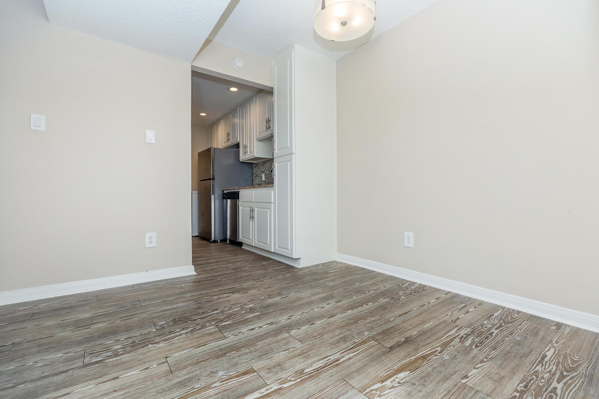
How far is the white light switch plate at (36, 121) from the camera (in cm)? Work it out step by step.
Edge pixels: (37, 114), (37, 130)
Actual size ~ 11.2 cm
Apparent size = 130 - 114 = 16 px
Focal length ~ 280 px
Depth = focal length * actual size / apparent size = 280 * 11.2 / 16 = 196.0 cm
